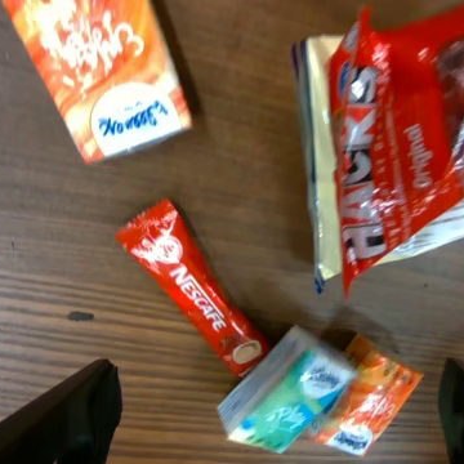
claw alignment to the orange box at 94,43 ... left by 7 centimeters and up by 7 centimeters
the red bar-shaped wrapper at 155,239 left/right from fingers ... left by 6 centimeters
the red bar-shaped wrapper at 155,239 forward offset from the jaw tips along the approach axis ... 12 centimeters
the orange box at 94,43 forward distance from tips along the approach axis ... 11 centimeters
